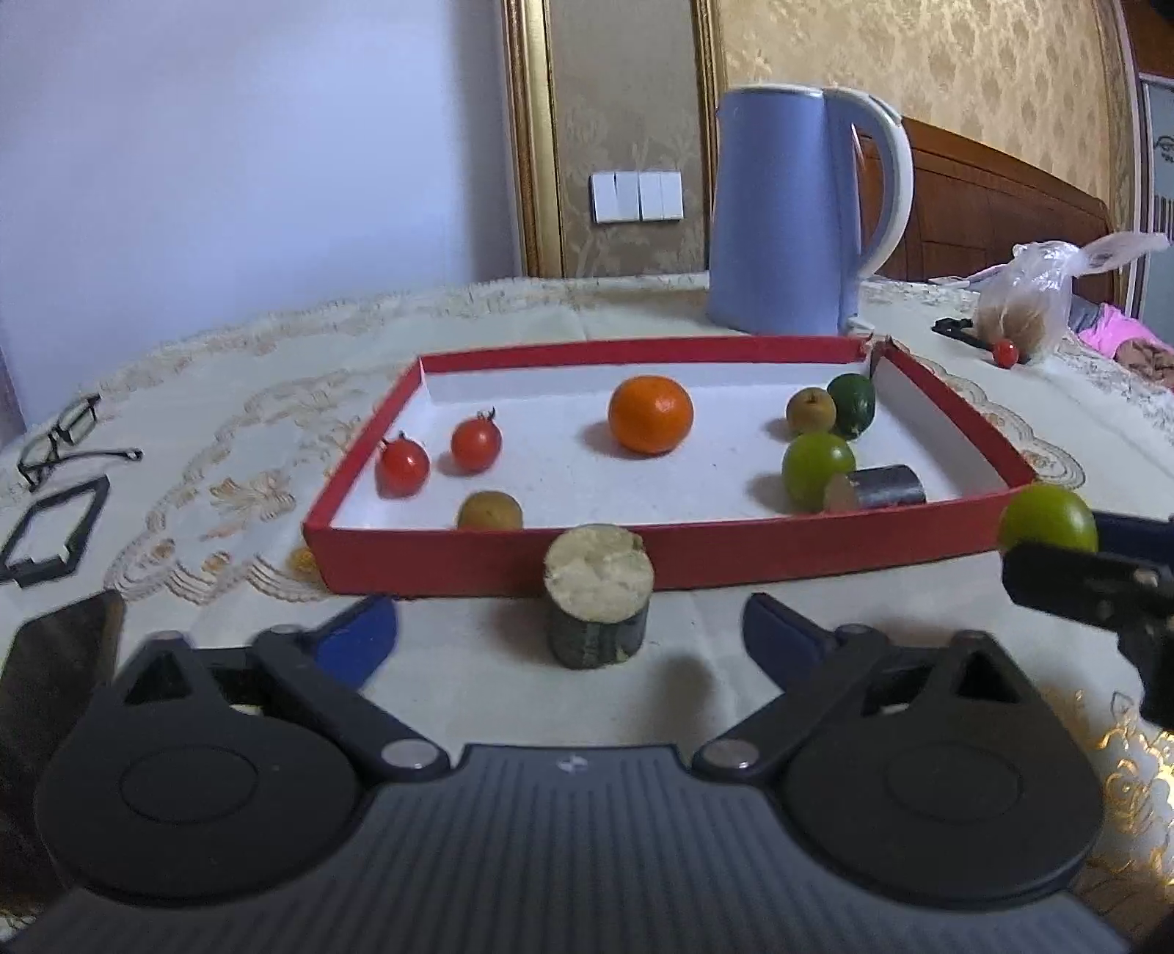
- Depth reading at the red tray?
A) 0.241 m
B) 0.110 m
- A
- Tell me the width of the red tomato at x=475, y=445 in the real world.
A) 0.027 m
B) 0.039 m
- A
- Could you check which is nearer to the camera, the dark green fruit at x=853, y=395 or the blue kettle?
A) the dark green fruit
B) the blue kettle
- A
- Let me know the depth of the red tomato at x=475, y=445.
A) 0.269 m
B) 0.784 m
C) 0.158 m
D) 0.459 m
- A
